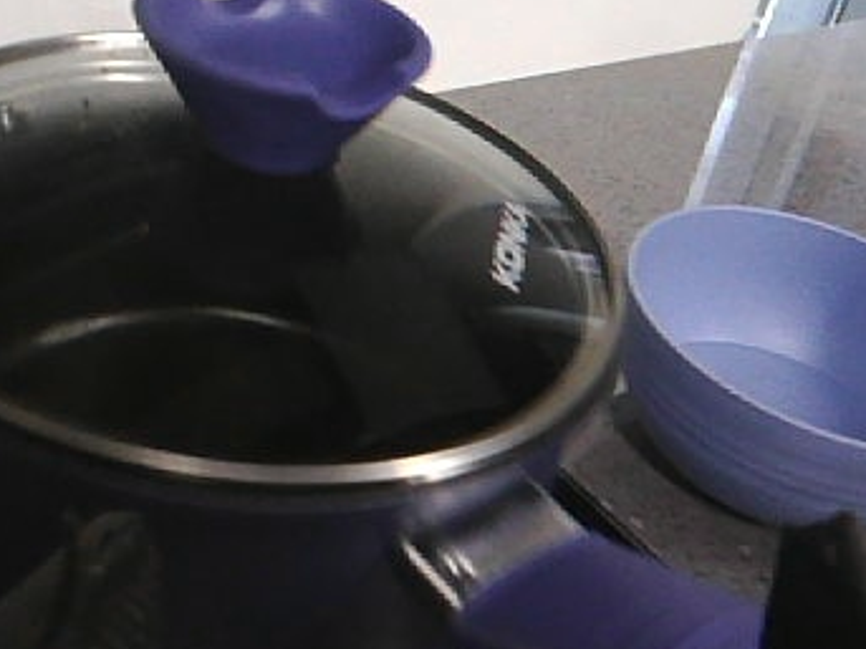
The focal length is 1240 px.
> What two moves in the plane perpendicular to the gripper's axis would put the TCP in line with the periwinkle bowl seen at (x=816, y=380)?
147 millimetres to the right, 157 millimetres down
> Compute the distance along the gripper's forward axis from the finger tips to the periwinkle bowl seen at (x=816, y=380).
364 millimetres
